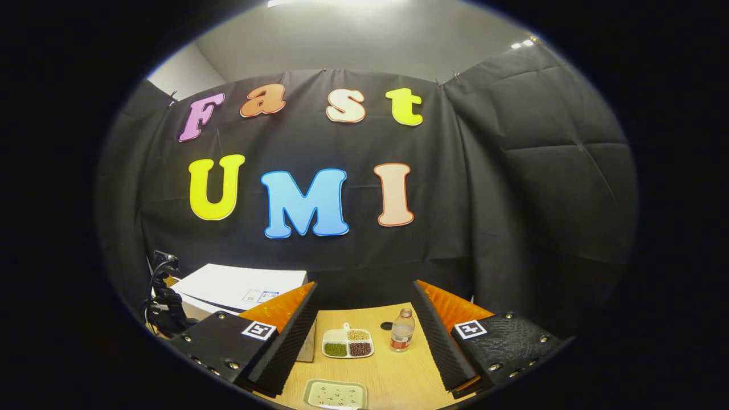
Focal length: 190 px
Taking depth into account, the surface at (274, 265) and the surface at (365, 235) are 416mm apart.
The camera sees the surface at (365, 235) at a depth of 734mm.
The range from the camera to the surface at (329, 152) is 707mm.
